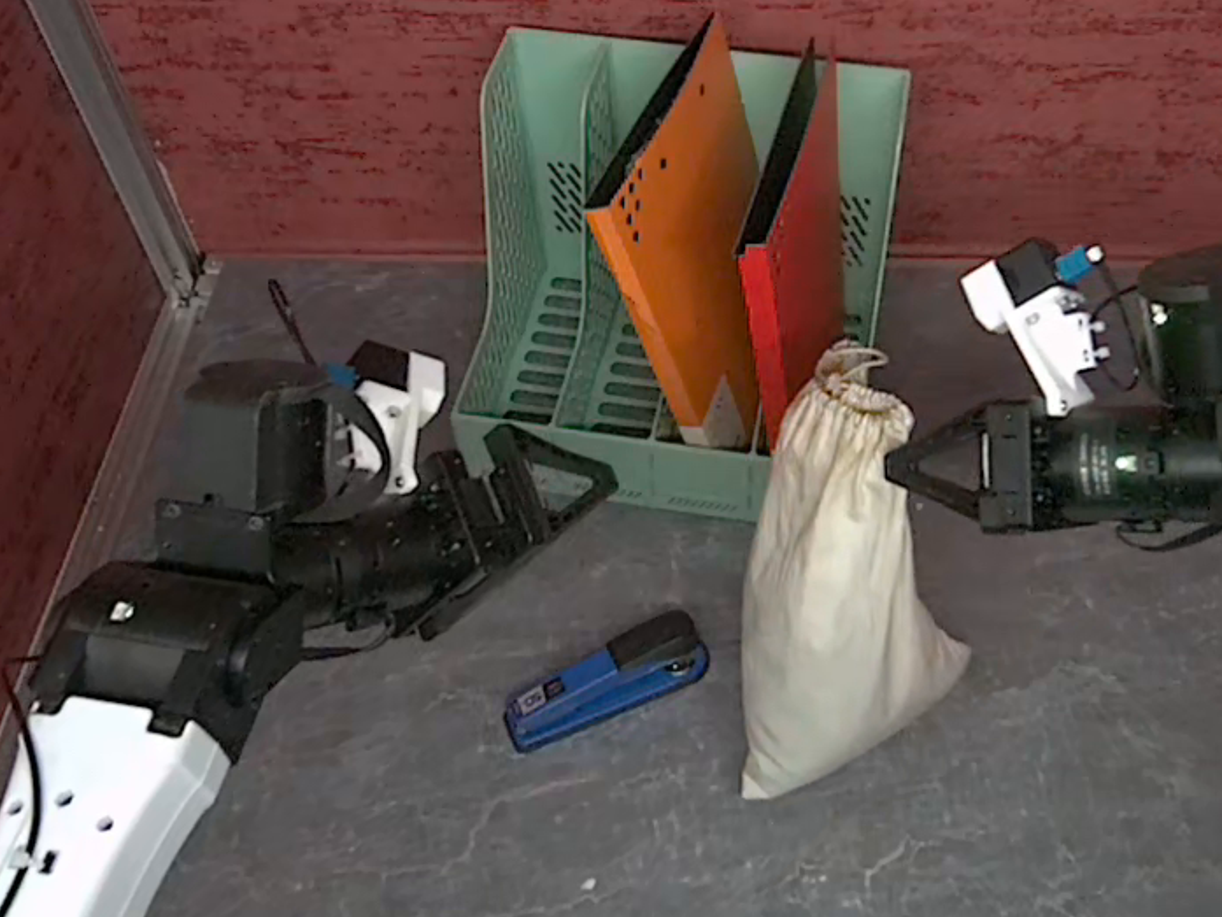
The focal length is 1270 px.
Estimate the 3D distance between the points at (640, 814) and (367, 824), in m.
0.19
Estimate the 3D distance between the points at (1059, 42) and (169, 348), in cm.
87.4
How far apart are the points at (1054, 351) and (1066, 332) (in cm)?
1.2
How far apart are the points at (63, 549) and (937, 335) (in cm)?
79.1
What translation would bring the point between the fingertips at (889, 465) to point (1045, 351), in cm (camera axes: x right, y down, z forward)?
7.1, -6.1, -5.8
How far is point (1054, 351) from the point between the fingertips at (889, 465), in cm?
11.2
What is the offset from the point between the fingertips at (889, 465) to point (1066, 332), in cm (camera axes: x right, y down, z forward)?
8.3, -7.1, -5.4
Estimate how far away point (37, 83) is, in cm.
103.2
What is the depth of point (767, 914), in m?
0.85
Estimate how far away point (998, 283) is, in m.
0.65
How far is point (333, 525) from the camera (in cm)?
60.0
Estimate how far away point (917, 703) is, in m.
0.82
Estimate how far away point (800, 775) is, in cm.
84.4
